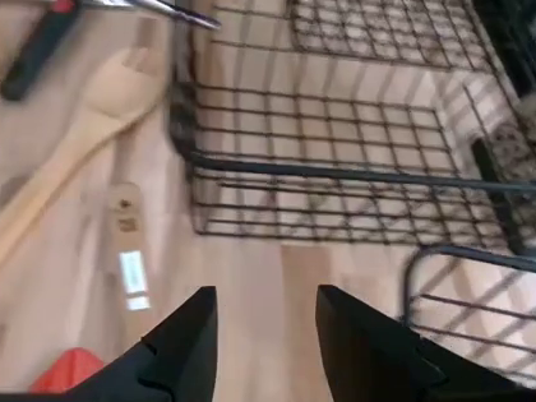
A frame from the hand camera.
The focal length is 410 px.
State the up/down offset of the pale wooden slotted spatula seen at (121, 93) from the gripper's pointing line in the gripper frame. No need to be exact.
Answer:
Up by 4 centimeters
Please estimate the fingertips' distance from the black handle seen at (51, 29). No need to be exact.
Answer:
About 35 centimeters
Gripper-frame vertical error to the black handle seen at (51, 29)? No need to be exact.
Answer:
Up by 9 centimeters
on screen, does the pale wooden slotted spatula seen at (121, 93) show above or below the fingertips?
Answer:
Above
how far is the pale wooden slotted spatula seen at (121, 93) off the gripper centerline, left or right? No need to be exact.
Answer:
Left by 11 centimeters
